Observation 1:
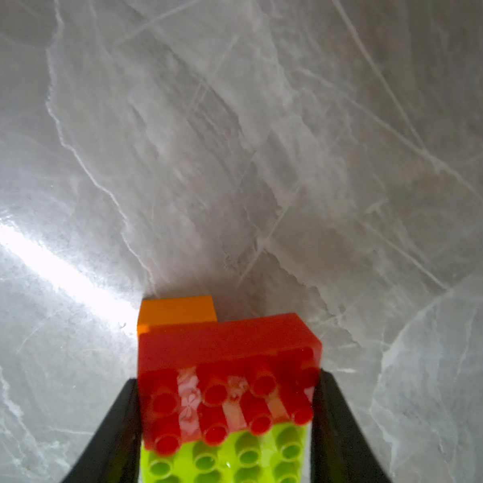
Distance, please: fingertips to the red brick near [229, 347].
0.019 meters
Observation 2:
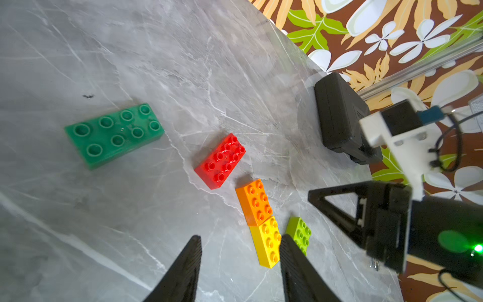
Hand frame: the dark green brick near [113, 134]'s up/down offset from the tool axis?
up: 0.035 meters
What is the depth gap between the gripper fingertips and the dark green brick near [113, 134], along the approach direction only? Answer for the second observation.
0.068 meters
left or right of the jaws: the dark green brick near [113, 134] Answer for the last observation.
left
